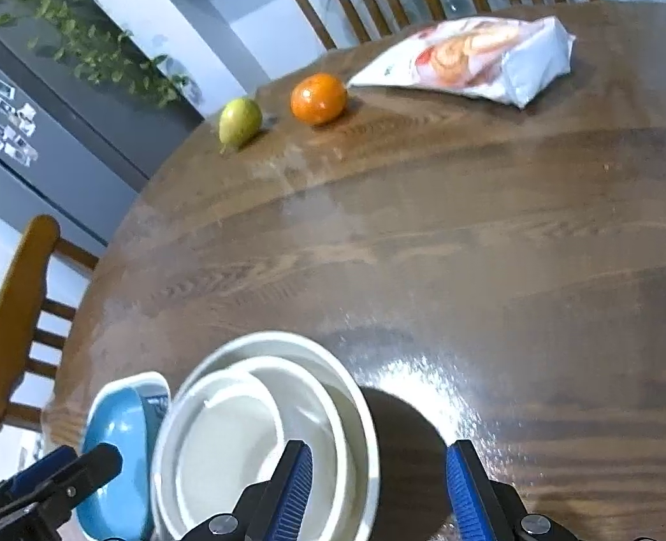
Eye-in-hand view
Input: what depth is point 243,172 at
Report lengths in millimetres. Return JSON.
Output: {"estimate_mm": 444}
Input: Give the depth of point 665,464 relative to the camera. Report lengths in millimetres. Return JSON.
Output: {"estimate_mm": 112}
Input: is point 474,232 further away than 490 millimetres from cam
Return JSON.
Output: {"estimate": false}
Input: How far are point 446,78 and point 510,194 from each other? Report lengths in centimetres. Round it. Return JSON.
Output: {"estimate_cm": 13}
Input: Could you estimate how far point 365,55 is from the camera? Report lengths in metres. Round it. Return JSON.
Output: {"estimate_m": 0.49}
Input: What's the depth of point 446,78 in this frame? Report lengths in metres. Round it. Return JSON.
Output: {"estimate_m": 0.30}
